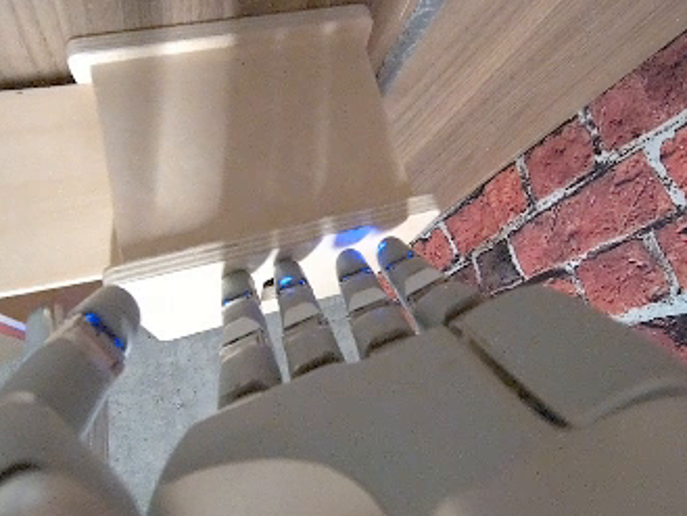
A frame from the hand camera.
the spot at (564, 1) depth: 298 mm
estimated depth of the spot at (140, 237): 172 mm
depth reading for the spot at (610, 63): 404 mm
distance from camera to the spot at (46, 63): 211 mm
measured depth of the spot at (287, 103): 207 mm
